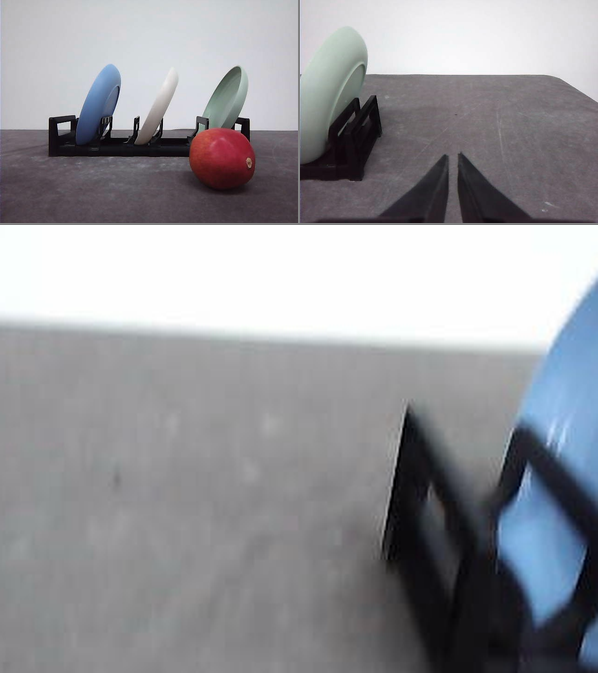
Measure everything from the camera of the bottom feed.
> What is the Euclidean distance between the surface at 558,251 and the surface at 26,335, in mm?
450 millimetres
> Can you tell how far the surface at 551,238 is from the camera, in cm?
72.5 centimetres
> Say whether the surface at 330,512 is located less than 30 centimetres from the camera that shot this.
no
